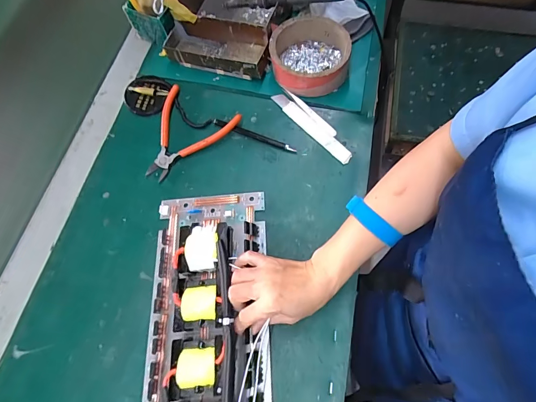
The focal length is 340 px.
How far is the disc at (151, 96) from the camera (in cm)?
52.9
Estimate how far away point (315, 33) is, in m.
0.507
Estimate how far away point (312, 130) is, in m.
0.510
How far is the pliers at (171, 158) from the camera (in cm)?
50.6
